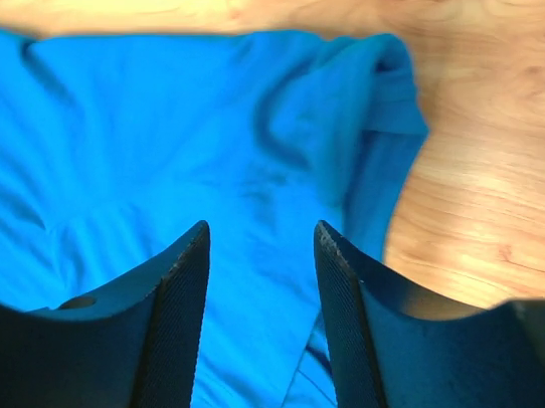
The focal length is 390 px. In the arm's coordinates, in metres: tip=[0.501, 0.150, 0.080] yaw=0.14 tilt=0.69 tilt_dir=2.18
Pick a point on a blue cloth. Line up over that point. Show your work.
Blue cloth: pixel (94, 145)
Going straight down, the gripper lands at: (298, 193)
Error right in the image ≈ -0.128 m
Error up in the image ≈ 0.016 m
Image right, in the arm's axes = (cos(yaw), sin(yaw)) = (cos(0.14), sin(0.14)) = (0.990, 0.140)
Image up, in the arm's axes = (-sin(yaw), cos(yaw)) = (-0.140, 0.990)
Move = error right × image right + error up × image up = -0.128 × (0.990, 0.140) + 0.016 × (-0.140, 0.990) = (-0.129, -0.002) m
Target = tip + move = (0.501, 0.150) + (-0.129, -0.002) = (0.372, 0.148) m
Length of the move = √((-0.129)² + (-0.002)²) = 0.129 m
Already lined up (within 0.02 m)? 0.129 ≥ 0.02, so no
